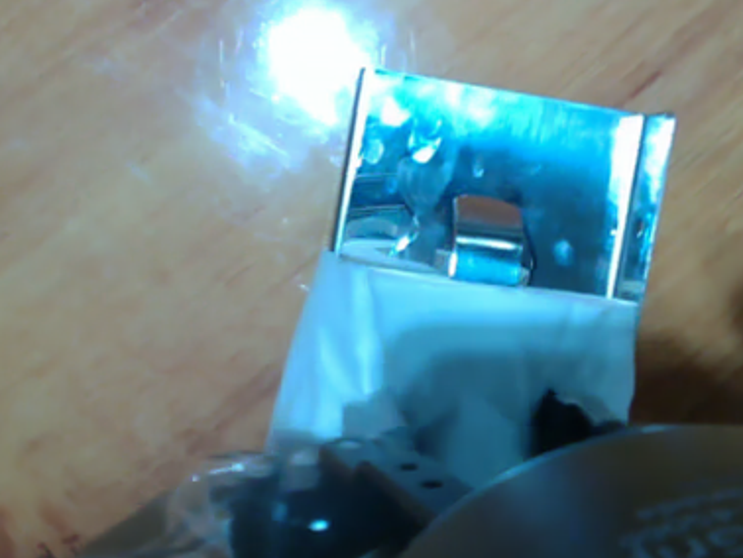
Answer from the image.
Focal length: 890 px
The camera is 30.5 centimetres above the table.
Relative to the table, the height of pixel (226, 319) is 0.0 centimetres.
